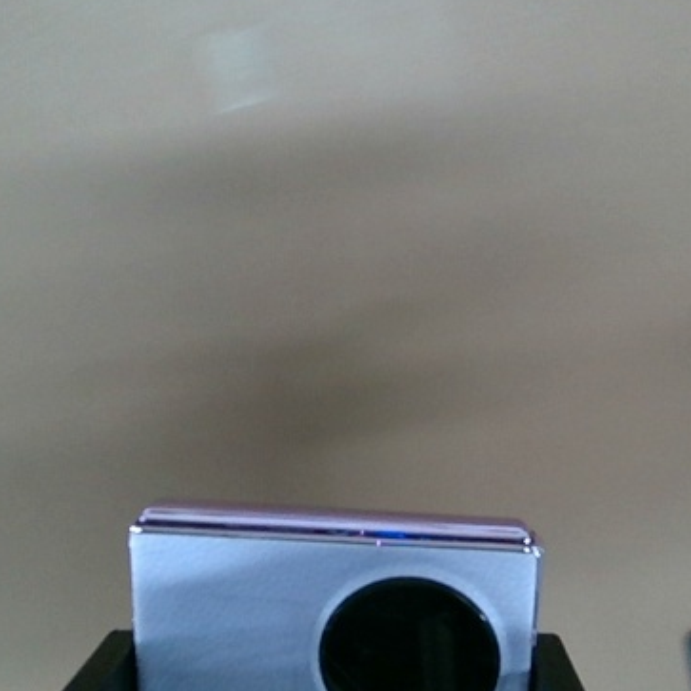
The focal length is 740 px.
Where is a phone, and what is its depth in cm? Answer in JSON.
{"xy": [334, 657], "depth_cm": 13.4}
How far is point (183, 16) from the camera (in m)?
0.293
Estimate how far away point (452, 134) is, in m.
0.323
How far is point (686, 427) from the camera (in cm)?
39.7
